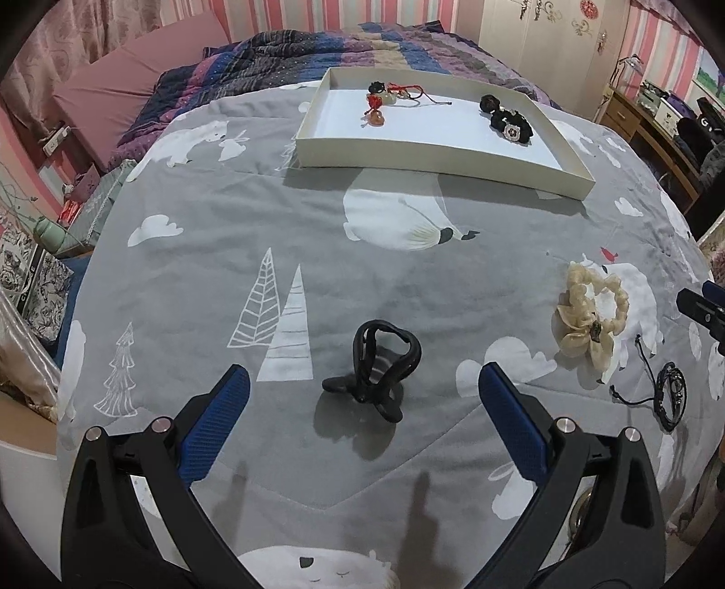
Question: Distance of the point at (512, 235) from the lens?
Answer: 217 mm.

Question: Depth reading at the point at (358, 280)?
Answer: 194 mm.

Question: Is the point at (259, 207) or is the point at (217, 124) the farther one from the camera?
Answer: The point at (217, 124).

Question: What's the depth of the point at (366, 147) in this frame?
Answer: 229 mm.

